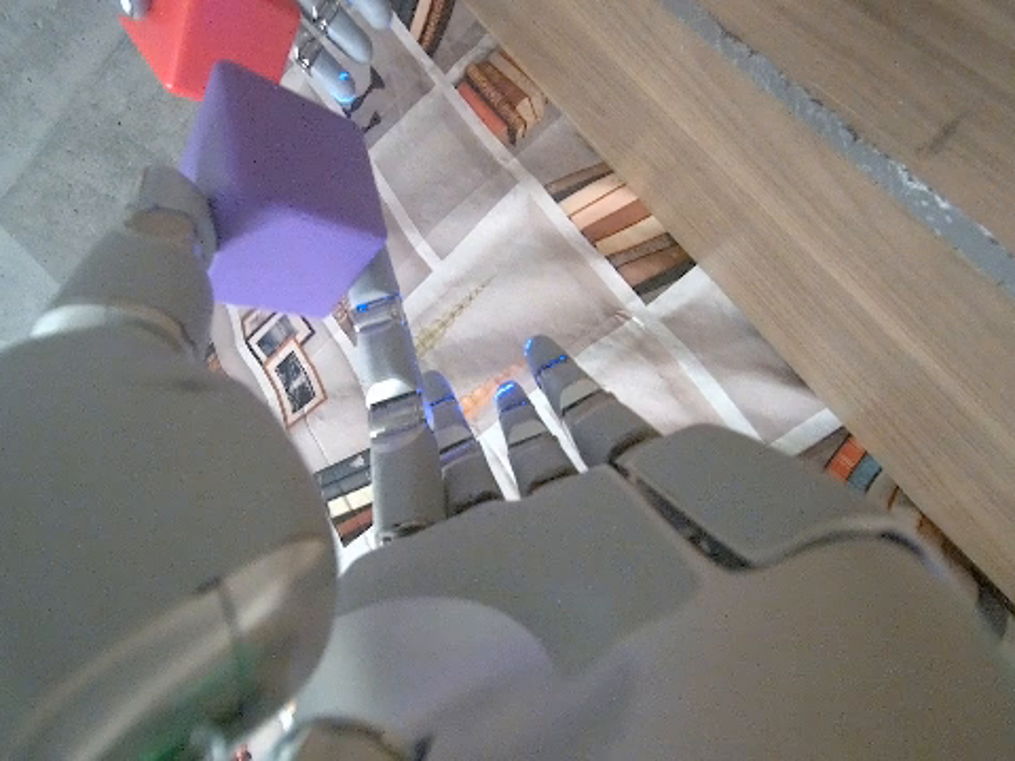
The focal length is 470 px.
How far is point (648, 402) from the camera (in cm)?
49.2
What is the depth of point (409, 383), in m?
0.136
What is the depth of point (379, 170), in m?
0.677
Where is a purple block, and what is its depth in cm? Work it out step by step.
Position in the image: (275, 155)
Opposite edges: (211, 204), (369, 164)
Span in the image = sqrt((369 - 211)^2 + (204 - 164)^2) = 163 px
Physical span: about 4.4 cm
Depth = focal length * physical span / span in the image = 470 * 4.4 / 163 = 12.7 cm
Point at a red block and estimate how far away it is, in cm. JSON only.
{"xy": [195, 32], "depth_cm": 15.7}
